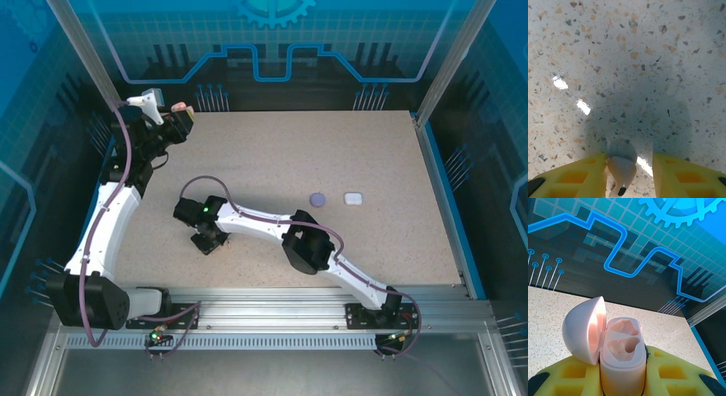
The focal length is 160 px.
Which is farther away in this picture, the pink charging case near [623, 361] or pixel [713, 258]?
Pixel [713, 258]
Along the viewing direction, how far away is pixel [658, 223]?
Around 17.7 inches
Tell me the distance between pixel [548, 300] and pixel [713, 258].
Around 23.9 inches
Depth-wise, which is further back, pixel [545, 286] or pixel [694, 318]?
Pixel [694, 318]
